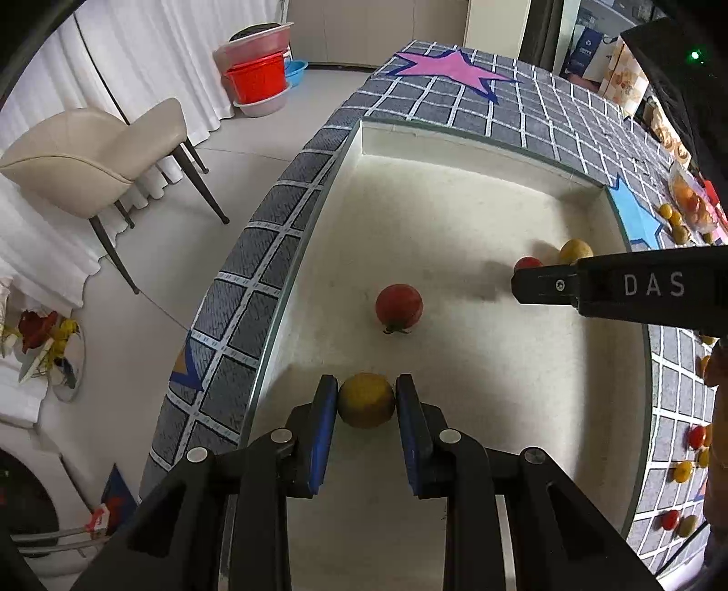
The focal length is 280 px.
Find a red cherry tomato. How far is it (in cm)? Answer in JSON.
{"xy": [519, 265], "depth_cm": 14.0}
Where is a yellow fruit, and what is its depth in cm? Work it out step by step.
Location: (365, 405)
Endpoints: (366, 372), (366, 428)
Size in the image = 428 - 372 = 56 px
Actual size ~ 2.4 cm
Distance from the camera = focal length * actual size / size in the image = 280 * 2.4 / 56 = 12.0 cm
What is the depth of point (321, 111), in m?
1.14
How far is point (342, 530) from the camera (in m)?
0.11
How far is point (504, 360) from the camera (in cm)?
13.7
